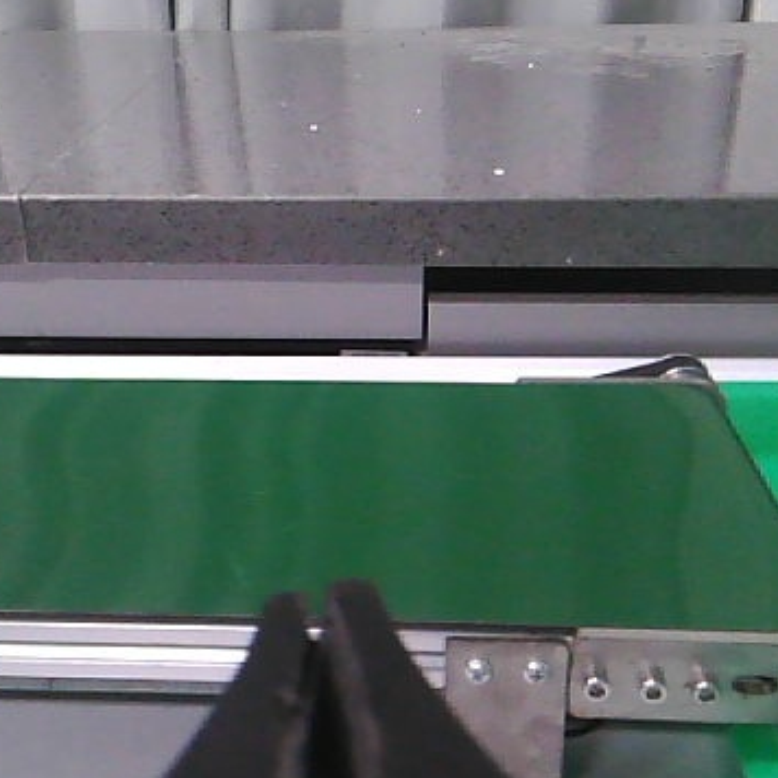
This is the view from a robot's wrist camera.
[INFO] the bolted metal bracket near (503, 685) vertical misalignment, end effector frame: 0.11 m down
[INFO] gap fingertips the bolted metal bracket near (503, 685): 0.19 m
